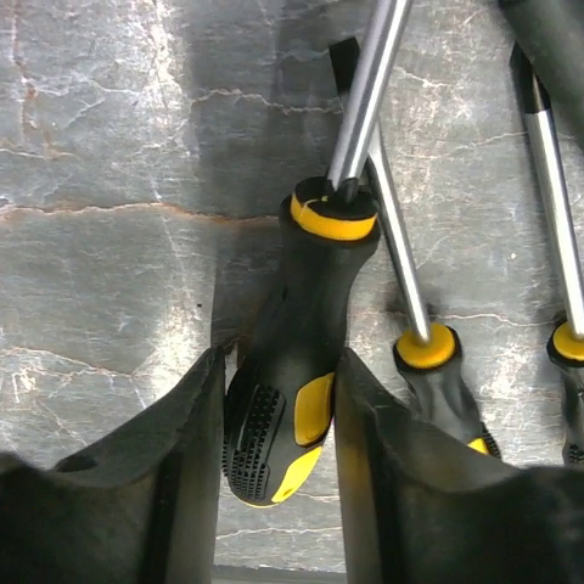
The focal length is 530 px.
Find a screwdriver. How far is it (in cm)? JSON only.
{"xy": [278, 394], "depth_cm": 12.6}
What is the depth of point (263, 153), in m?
0.113
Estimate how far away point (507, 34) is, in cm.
9.7
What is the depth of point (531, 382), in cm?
15.8
